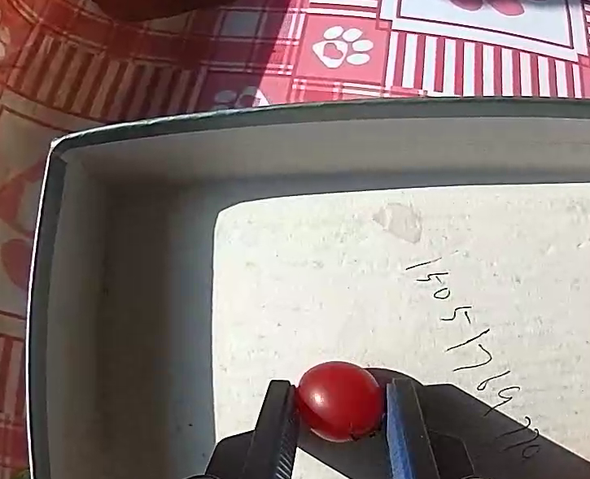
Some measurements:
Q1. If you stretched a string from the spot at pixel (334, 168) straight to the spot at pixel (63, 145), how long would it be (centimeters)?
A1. approximately 7.4 centimetres

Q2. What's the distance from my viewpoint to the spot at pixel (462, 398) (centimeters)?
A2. approximately 12.4 centimetres

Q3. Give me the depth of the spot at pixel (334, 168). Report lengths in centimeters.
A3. approximately 14.0 centimetres

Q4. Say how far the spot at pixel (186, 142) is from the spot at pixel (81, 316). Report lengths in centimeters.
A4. approximately 5.5 centimetres

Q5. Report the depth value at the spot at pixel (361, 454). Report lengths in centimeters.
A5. approximately 12.3 centimetres

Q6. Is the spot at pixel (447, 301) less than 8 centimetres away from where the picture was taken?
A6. nope

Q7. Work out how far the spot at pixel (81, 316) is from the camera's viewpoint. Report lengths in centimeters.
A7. approximately 12.8 centimetres

